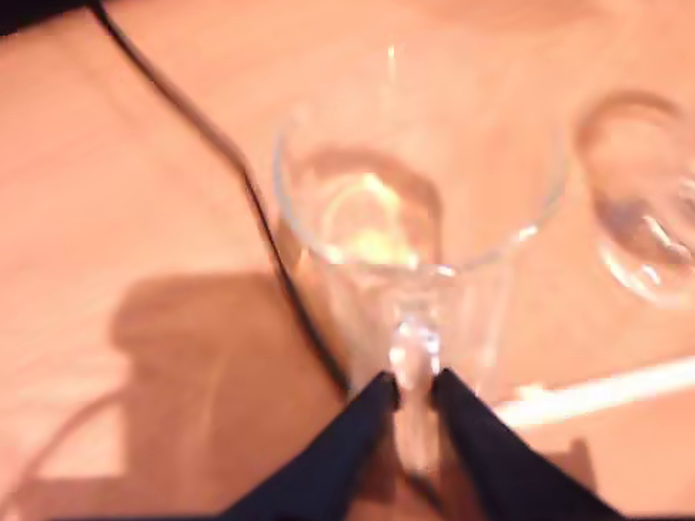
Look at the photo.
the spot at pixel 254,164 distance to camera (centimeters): 26.9
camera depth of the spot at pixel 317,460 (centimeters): 9.5
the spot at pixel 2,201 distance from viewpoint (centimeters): 25.7
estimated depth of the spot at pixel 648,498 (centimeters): 22.0
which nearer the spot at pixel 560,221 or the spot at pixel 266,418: spot at pixel 266,418
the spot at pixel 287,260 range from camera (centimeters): 25.2
